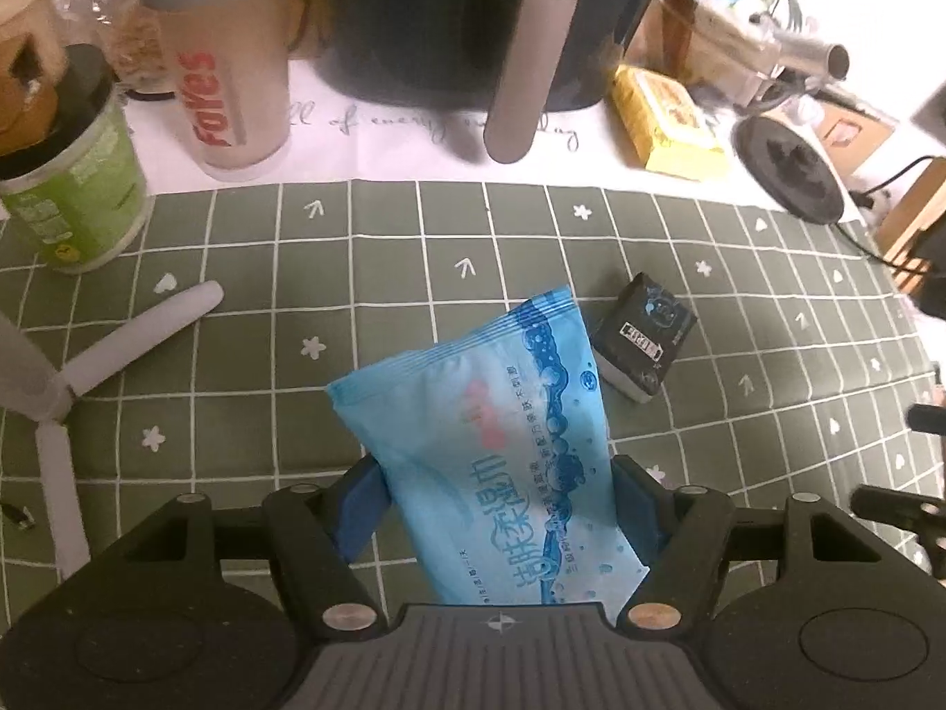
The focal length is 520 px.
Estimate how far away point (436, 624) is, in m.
0.060
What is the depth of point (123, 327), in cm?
23.7
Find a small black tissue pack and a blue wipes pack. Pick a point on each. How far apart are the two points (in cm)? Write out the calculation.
Small black tissue pack: at (641, 335), depth ≈ 31.0 cm
Blue wipes pack: at (487, 432), depth ≈ 13.8 cm
Gap in the image plane ≈ 9.5 cm
Depth gap = 31.0 − 13.8 = 17.2 cm
Straight-line distance = √(gap in the image plane² + depth gap²) = √(9.5² + 17.2²) = 19.6 cm
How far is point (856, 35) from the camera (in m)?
0.657
